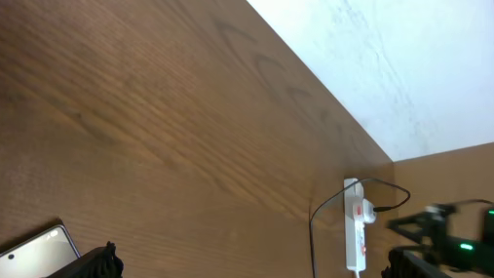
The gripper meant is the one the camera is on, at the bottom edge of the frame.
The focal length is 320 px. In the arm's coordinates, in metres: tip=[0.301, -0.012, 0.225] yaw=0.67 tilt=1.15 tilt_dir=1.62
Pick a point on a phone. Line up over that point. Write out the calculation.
Phone: pixel (10, 272)
Where the gripper would land: (3, 270)
Error right in the image ≈ 0.004 m
Error up in the image ≈ -0.001 m
Image right, in the arm's axes = (cos(yaw), sin(yaw)) = (cos(0.67), sin(0.67)) = (0.784, 0.621)
Image up, in the arm's axes = (-sin(yaw), cos(yaw)) = (-0.621, 0.784)
Move = error right · image right + error up · image up = 0.004 · (0.784, 0.621) + (-0.001) · (-0.621, 0.784) = (0.004, 0.002) m
Goal = tip + move = (0.301, -0.012) + (0.004, 0.002) = (0.305, -0.010) m
Distance to move = √(0.004² + 0.002²) = 0.004 m
Lined up before moving (within 0.02 m)? 0.004 < 0.02, so yes
